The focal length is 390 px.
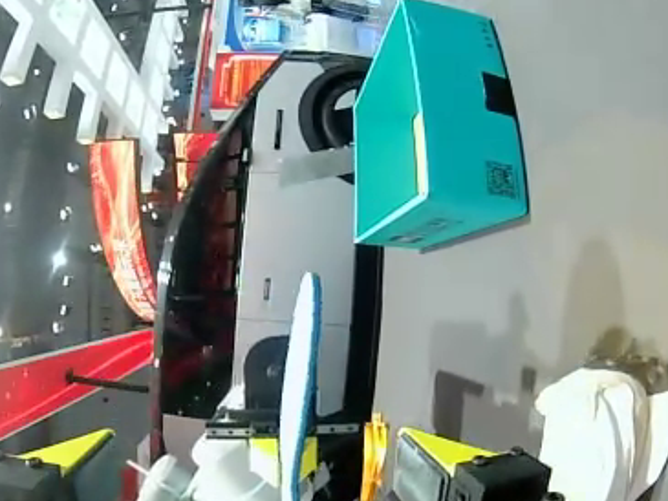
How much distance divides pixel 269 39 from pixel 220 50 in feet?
3.395

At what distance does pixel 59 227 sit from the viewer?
224.41 inches

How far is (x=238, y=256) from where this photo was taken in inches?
108.29

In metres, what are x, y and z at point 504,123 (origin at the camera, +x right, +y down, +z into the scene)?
(0.219, -0.162, 0.440)

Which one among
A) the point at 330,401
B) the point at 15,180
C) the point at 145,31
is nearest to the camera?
the point at 330,401

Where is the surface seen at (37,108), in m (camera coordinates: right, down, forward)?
(-4.961, -2.744, 5.032)

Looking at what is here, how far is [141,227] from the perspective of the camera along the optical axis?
6438 millimetres

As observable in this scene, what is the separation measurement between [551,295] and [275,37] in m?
8.181

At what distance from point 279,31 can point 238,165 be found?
5891mm

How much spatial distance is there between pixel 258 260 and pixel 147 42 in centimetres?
716.3

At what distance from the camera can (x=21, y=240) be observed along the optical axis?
15.978 feet

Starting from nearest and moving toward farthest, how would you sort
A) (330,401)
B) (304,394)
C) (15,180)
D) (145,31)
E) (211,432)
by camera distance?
(304,394), (211,432), (330,401), (15,180), (145,31)

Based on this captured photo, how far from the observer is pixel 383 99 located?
74.2cm

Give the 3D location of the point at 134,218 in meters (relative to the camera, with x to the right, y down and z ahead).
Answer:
(-3.585, -0.665, 6.402)

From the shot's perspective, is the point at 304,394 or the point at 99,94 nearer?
the point at 304,394

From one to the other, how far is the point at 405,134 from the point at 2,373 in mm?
6494

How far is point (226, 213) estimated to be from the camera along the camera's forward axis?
2.748m

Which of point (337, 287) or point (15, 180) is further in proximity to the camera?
point (15, 180)

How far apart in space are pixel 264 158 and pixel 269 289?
953 millimetres

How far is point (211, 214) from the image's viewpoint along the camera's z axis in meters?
2.730

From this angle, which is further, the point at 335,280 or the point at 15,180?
the point at 15,180

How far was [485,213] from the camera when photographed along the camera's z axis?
1.466 ft

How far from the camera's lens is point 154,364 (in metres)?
2.508
